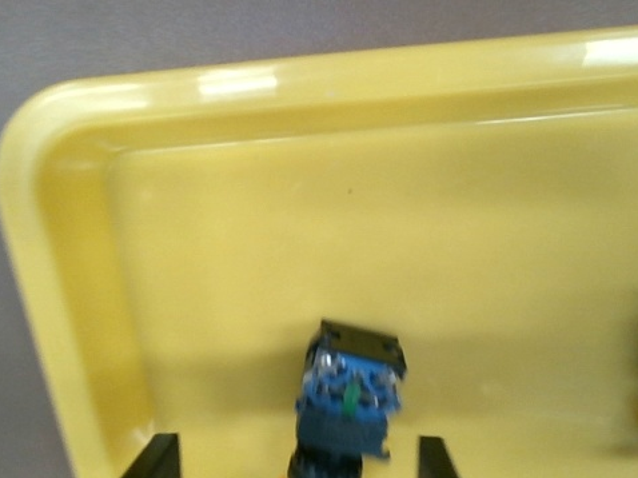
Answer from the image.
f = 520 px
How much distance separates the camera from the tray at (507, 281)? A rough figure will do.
20 cm
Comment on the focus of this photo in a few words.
Slightly blurry and soft.
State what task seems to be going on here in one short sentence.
The gripper seems to be about to pick up, or to have just released, a small part in the tray.
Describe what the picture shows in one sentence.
A shallow yellow tray on a grey surface holds a small blue and black object with a green spot, with two dark gripper fingertips visible at the bottom edge.
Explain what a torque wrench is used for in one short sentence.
It tightens a nut or bolt to a specific torque.
